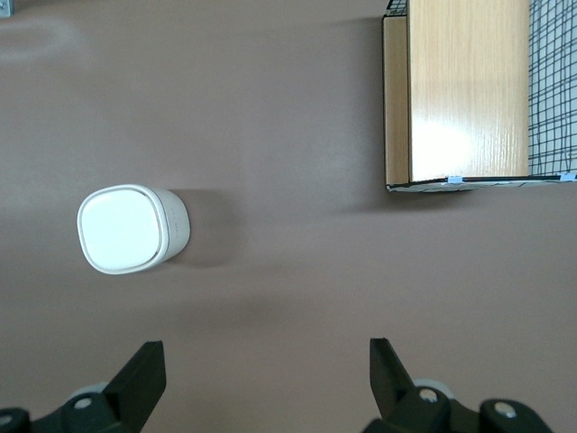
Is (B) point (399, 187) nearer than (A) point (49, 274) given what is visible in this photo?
Yes

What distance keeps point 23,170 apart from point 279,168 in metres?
0.477

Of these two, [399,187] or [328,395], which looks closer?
[399,187]

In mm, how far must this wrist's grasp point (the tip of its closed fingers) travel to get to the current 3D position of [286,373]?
549

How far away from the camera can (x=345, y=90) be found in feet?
1.993

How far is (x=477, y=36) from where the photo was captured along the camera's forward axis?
0.462 metres

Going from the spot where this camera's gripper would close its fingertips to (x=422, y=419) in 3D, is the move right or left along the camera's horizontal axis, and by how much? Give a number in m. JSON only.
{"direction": "right", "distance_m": 0.042}

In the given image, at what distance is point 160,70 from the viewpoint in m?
0.616

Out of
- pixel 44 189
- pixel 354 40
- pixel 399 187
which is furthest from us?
pixel 44 189

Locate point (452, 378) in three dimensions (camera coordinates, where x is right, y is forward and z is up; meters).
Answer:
(0.296, 0.638, -0.299)

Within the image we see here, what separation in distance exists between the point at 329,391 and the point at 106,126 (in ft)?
2.099

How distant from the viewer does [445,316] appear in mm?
631

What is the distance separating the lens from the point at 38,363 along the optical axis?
0.665 metres

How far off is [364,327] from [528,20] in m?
0.532

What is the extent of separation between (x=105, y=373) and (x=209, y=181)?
42.1cm

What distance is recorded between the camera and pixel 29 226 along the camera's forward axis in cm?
64.7

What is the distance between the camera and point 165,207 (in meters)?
0.531

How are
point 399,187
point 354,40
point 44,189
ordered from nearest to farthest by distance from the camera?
1. point 399,187
2. point 354,40
3. point 44,189

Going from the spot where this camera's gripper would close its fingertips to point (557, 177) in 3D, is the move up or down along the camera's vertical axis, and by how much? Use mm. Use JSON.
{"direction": "up", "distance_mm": 97}

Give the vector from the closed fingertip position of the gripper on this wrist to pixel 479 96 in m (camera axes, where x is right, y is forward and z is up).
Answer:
(0.263, 0.313, 0.216)

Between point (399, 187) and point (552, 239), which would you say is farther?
point (552, 239)

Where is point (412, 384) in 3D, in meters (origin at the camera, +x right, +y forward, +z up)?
(0.036, 0.104, -0.050)

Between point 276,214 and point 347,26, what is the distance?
35.0cm

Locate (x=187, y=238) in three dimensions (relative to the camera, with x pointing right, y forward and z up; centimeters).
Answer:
(-18.7, 61.5, -3.8)

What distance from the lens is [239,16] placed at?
23.81 inches

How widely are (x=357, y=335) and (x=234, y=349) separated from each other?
23.0 centimetres

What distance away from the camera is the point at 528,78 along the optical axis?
18.38 inches
